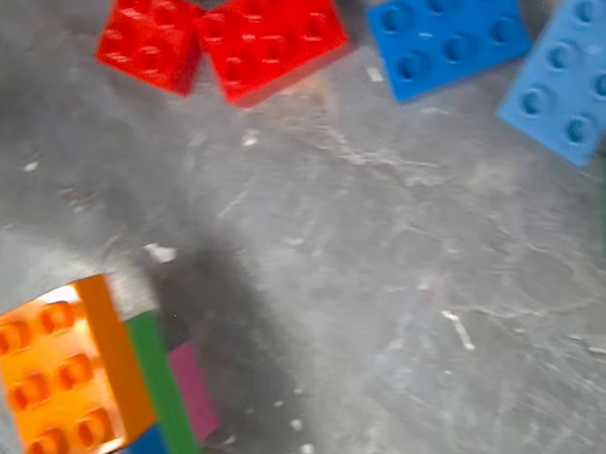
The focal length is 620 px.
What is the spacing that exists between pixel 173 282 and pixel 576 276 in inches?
5.90

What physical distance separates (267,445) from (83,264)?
0.097 meters

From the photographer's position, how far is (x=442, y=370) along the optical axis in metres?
0.227

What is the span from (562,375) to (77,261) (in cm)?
18.8

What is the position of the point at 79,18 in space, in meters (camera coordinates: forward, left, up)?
(0.253, 0.089, 0.080)

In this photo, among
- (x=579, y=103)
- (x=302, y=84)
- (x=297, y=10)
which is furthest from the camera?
(x=302, y=84)

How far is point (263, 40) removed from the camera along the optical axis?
21.2 centimetres

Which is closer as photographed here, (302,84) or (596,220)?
(596,220)

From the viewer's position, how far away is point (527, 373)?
0.219m

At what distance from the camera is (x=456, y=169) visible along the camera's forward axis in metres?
0.220

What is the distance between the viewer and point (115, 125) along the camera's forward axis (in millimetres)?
252

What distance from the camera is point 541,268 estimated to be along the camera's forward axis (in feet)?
0.708

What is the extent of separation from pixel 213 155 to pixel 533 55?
123 mm

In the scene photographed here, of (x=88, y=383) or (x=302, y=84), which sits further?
(x=302, y=84)

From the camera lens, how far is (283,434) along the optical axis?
243 mm

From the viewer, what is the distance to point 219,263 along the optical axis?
24.5 cm

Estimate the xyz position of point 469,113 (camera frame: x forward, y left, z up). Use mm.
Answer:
(218, -61, 39)

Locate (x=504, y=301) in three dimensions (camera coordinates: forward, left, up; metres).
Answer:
(0.220, -0.072, -0.024)

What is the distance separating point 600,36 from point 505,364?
0.361 feet

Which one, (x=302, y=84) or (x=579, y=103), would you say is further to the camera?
(x=302, y=84)

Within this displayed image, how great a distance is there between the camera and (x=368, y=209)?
229mm

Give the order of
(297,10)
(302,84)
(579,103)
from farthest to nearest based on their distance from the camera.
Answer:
(302,84), (297,10), (579,103)

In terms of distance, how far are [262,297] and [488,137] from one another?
0.331 feet
